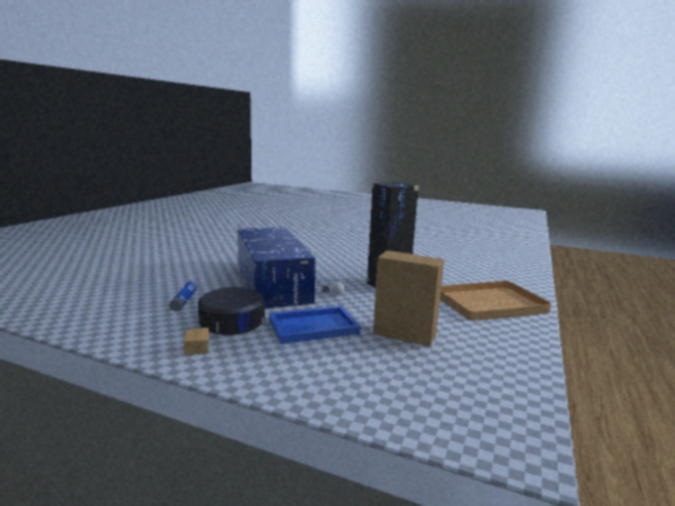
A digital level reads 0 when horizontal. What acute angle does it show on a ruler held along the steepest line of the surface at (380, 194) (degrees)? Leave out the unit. 90
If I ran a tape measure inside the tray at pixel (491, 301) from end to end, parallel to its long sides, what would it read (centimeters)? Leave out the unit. 13.7
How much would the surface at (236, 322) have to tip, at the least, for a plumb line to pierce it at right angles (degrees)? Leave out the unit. 90
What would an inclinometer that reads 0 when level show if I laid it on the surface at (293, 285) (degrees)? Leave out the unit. 90
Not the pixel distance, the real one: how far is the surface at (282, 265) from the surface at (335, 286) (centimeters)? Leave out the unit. 10.1
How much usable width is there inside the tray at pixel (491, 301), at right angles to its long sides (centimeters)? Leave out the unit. 10.3
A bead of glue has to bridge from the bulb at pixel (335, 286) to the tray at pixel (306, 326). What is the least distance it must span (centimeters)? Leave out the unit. 5.9
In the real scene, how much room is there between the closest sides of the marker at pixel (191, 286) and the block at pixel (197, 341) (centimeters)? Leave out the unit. 9.5
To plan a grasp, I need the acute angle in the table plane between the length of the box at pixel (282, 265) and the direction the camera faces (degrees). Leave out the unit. 19
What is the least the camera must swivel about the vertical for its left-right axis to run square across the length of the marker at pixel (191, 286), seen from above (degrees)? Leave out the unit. 2
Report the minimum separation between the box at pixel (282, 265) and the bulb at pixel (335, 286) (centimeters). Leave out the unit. 1.9
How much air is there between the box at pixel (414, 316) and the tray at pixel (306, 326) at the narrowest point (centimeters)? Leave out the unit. 1.6
